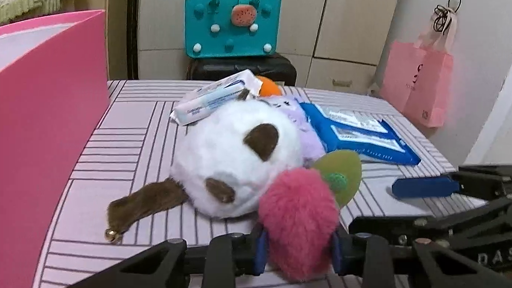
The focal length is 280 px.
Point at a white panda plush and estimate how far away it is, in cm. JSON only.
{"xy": [228, 158], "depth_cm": 14.6}
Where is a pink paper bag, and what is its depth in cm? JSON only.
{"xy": [418, 74], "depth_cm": 90.2}
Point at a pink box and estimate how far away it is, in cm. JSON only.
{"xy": [66, 79], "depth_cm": 14.9}
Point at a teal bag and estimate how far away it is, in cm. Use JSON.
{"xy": [237, 24], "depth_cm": 74.1}
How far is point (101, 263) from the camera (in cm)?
12.6
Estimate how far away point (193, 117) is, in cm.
25.2
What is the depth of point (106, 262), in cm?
12.8
